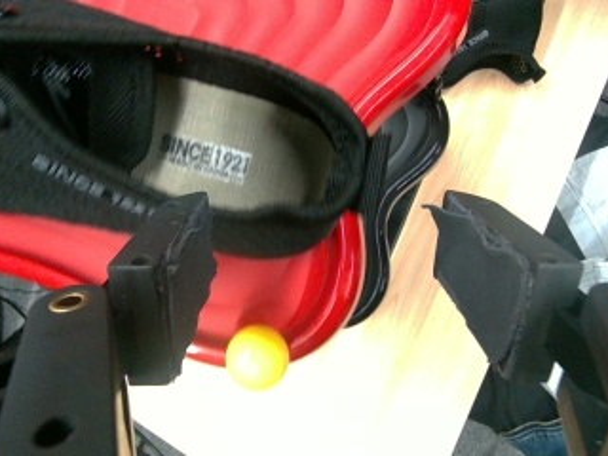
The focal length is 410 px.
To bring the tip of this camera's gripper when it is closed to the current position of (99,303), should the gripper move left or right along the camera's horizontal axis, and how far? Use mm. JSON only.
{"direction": "left", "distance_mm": 44}

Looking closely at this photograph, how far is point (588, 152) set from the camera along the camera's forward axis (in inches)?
21.32

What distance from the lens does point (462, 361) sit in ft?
1.592

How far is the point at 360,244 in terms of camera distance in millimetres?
223

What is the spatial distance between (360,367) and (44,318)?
0.490m

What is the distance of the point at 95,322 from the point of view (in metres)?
0.067

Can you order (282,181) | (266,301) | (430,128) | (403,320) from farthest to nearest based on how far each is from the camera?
(403,320) > (430,128) > (266,301) > (282,181)

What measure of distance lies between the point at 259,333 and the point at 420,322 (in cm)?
33.4

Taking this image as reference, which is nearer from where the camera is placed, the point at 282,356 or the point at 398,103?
the point at 282,356

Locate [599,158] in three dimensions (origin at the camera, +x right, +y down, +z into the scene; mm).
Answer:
(375, -88, 527)

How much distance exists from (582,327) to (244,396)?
0.544m

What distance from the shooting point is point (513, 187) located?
492mm

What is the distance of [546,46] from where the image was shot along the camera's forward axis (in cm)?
50.0

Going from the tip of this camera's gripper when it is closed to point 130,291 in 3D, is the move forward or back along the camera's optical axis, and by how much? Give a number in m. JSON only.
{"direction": "back", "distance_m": 0.038}

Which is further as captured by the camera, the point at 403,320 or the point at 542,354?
the point at 403,320

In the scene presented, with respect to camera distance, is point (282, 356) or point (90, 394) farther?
point (282, 356)

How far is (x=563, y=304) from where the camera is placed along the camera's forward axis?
75 mm

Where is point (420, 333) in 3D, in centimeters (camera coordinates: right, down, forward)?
(14.1, 12.8, 50.2)

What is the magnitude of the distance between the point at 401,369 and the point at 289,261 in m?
0.343

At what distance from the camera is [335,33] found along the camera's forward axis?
23.0 cm

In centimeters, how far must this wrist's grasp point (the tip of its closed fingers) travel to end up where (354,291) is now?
11.8

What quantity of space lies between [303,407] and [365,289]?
0.693 feet

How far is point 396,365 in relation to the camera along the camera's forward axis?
50.5 cm

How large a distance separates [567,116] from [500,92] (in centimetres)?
8.0

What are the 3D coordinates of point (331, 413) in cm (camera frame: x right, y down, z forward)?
(3.5, 23.4, 52.0)

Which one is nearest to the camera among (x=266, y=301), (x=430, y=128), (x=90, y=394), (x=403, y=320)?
(x=90, y=394)

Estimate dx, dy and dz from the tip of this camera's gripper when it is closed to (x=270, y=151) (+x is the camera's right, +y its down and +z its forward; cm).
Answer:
(-2.4, -4.0, 9.2)
